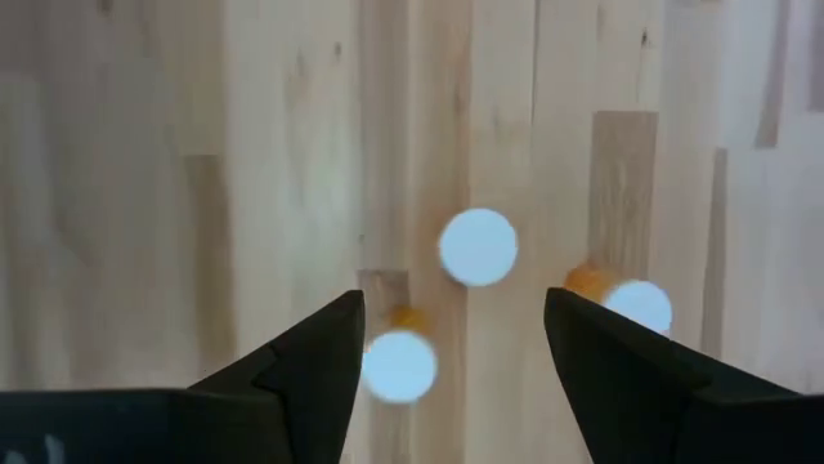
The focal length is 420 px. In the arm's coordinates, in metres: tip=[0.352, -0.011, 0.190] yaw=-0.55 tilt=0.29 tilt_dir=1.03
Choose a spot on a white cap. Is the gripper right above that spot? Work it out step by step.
White cap: at (479, 237)
Spot straight below the gripper: (432, 246)
Error right in the image ≈ 0.024 m
Error up in the image ≈ 0.010 m
Image right, in the arm's axes = (cos(yaw), sin(yaw)) = (cos(-0.55), sin(-0.55)) = (0.853, -0.523)
Image up, in the arm's axes = (-sin(yaw), cos(yaw)) = (0.523, 0.853)
Move = error right × image right + error up × image up = 0.024 × (0.853, -0.523) + 0.010 × (0.523, 0.853) = (0.026, -0.004) m
New position = tip + move = (0.352, -0.011) + (0.026, -0.004) = (0.378, -0.015) m
Distance to move = √(0.026² + (-0.004)²) = 0.026 m
Lined up (within 0.02 m)? 0.026 ≥ 0.02, so no
